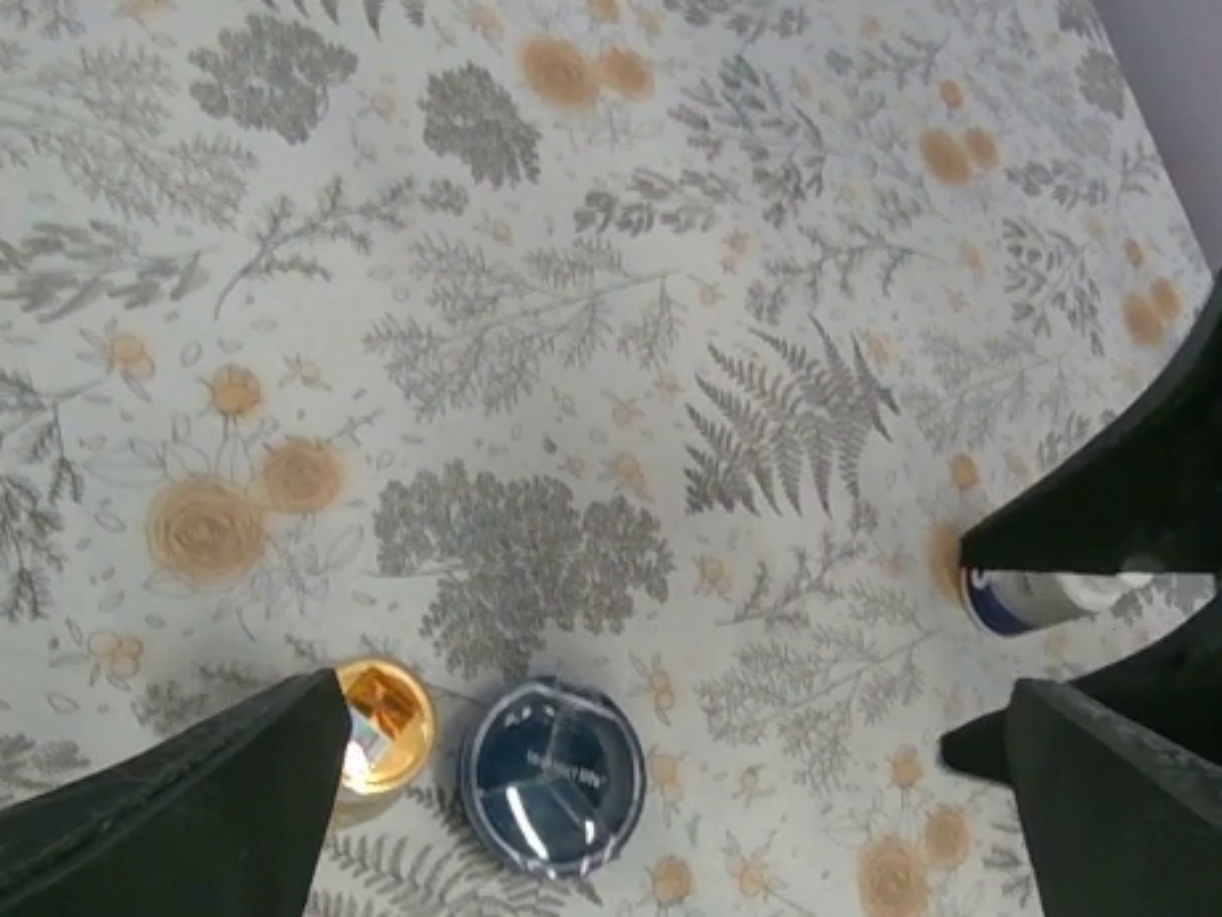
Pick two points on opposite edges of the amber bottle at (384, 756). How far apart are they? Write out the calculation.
True span ≈ 4.0 cm
Endpoints: (383, 808), (388, 663)
Apparent span = √((388 − 383)² + (808 − 663)²) = 145 px
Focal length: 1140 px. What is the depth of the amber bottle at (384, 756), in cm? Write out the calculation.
Distance = focal length × true span / apparent span = 1140 × 4.0 / 145 = 31.4 cm
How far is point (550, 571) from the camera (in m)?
0.47
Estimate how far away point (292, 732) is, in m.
0.13
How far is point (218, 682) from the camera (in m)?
0.39
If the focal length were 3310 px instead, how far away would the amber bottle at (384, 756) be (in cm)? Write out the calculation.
Distance = focal length × true span / apparent span = 3310 × 4.0 / 145 = 91.3 cm
